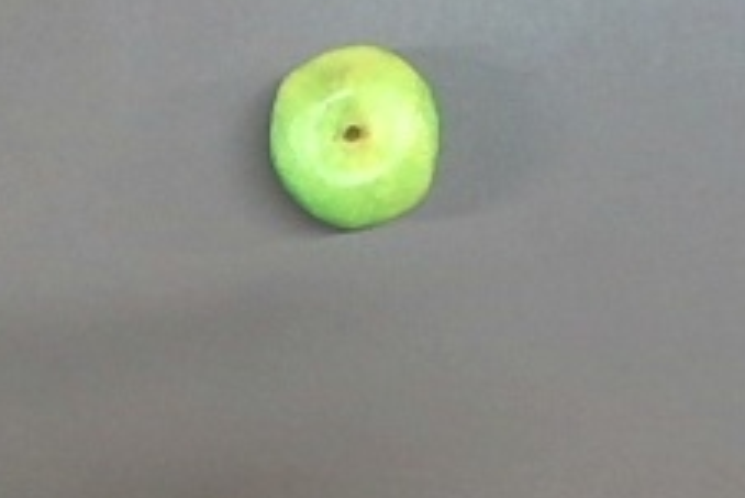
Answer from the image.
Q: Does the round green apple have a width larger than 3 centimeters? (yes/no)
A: yes
